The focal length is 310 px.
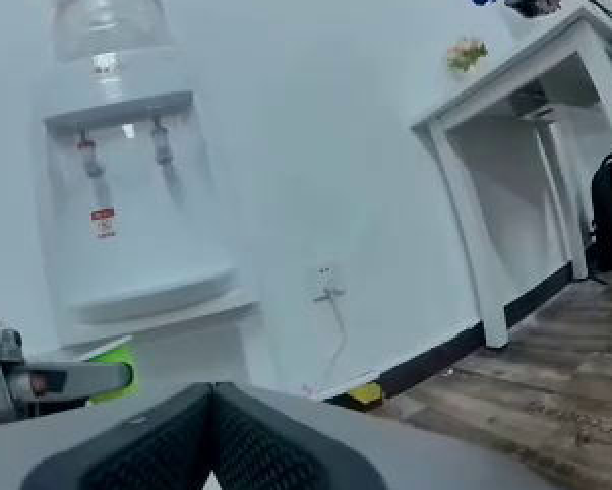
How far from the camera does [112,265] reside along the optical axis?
382 mm

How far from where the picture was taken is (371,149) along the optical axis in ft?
3.014

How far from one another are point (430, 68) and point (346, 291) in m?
0.928

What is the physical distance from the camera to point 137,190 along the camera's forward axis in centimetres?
41.2

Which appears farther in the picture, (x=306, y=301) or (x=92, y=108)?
(x=306, y=301)

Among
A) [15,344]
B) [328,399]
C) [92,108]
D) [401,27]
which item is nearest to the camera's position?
[15,344]

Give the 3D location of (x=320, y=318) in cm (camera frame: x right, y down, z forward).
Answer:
(3.9, 18.4, 78.2)

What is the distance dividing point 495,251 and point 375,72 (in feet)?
2.419

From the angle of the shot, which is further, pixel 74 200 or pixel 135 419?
pixel 74 200

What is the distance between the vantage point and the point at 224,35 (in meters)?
0.788

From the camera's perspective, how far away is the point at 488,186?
109.6cm

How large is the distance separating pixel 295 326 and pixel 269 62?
0.750m

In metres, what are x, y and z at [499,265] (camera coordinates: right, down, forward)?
(0.697, 0.074, 1.084)

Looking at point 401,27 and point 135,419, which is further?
point 401,27

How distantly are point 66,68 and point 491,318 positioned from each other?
125.9 cm

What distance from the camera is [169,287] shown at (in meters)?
0.360

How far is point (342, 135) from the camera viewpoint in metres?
0.886

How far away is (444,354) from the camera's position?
3.033 ft

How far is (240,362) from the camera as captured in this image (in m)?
0.460

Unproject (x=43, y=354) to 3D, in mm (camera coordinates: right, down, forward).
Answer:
(-340, 156, 300)

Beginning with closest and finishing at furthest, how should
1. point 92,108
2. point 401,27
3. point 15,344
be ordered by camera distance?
point 15,344 → point 92,108 → point 401,27

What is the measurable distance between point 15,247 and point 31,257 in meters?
0.052

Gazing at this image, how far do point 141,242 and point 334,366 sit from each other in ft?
1.924
